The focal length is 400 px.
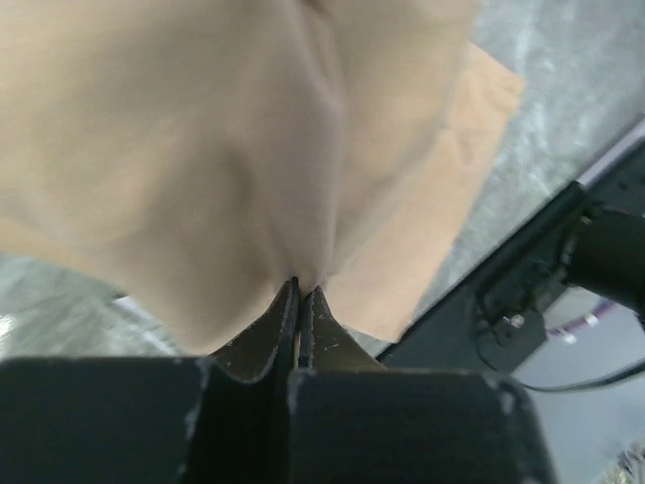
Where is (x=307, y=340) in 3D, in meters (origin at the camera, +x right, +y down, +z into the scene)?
(-0.003, 0.022, 0.090)

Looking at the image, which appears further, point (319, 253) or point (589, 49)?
point (589, 49)

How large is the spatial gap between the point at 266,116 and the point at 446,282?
0.629 ft

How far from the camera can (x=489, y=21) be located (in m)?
0.210

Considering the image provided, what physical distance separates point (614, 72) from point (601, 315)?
0.757ft

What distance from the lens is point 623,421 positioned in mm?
523

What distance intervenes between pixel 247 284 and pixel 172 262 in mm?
29

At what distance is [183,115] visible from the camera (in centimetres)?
12.2

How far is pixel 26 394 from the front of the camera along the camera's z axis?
0.032m

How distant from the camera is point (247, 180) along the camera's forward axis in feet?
0.431

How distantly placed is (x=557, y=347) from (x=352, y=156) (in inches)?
13.66

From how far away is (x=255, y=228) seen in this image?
0.140m

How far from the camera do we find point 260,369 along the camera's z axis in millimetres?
71

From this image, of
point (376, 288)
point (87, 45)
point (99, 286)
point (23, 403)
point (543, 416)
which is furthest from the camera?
point (543, 416)

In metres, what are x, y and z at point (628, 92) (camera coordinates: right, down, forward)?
(0.223, -0.111, 0.284)

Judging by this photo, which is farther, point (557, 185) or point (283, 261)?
point (557, 185)

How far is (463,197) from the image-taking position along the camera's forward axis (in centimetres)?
24.6

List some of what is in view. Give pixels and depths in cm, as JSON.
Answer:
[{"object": "tan fabric", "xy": [202, 151], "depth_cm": 12.9}]
